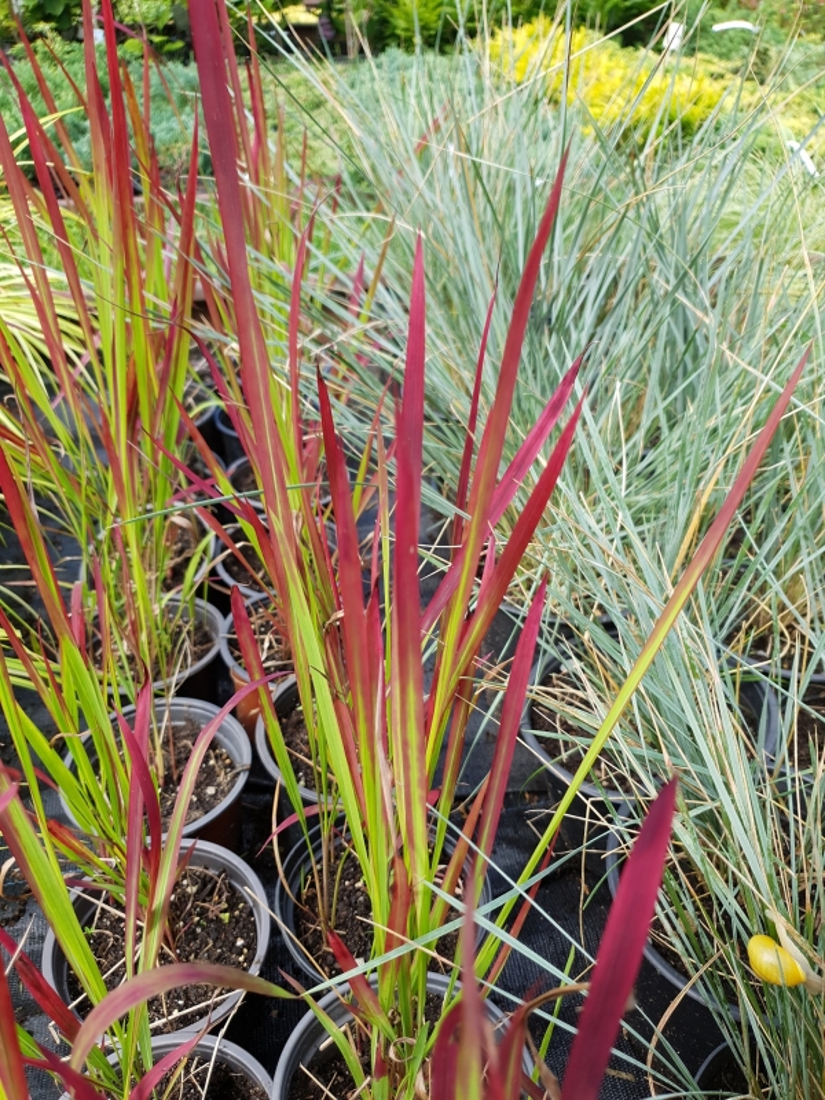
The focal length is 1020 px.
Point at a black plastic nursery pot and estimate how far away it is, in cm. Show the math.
Pixel: (195, 858)
Opposite edges: (47, 979), (264, 902)
Apparent size = sqrt((264 - 47)**2 + (979 - 902)**2) = 230 px
Physical size ~ 16.5 cm
Depth = focal length * physical size / apparent size = 1020 * 16.5 / 230 = 73.2 cm
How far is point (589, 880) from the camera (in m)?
0.85
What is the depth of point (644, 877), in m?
0.34
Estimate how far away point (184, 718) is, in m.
0.91
